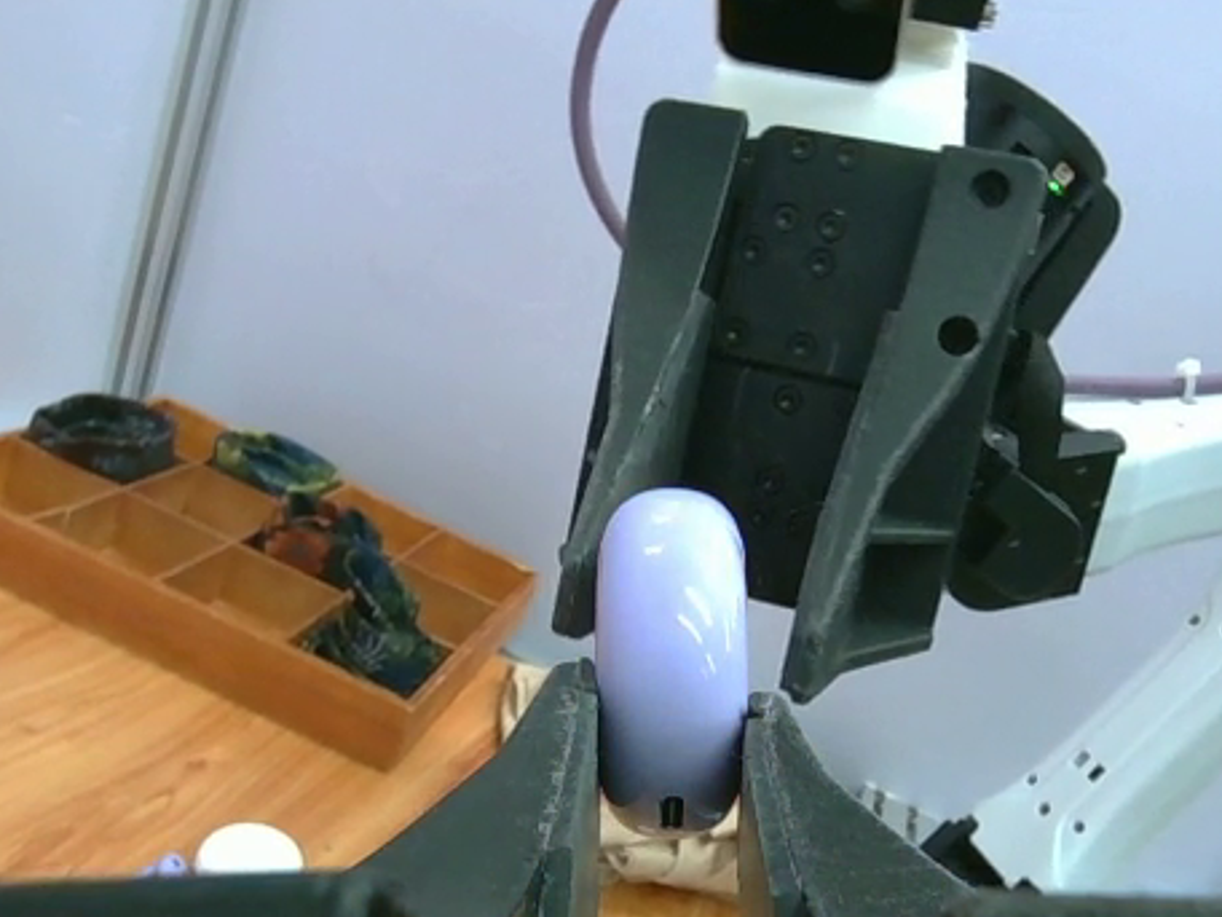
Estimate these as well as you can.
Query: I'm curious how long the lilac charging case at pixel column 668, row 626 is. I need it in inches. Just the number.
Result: 1.7
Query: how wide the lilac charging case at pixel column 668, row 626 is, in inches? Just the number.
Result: 0.7
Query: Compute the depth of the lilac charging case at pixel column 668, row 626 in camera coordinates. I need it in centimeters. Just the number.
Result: 12.7
